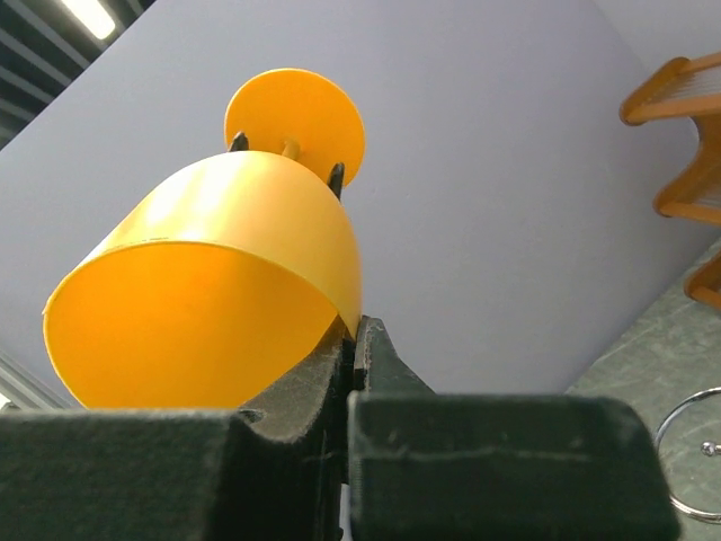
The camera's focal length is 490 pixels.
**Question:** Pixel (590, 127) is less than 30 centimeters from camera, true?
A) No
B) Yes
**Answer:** A)

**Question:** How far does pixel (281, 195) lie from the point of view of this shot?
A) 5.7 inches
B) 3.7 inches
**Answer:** A)

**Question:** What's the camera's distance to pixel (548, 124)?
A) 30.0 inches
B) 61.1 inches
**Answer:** A)

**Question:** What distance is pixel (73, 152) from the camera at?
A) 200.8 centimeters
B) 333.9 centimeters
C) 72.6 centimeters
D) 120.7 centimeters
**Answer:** C)

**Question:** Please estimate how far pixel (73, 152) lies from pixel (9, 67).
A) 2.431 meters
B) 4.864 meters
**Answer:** A)

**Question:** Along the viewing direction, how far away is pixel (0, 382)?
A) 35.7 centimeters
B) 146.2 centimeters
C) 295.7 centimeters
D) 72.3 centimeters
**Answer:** D)

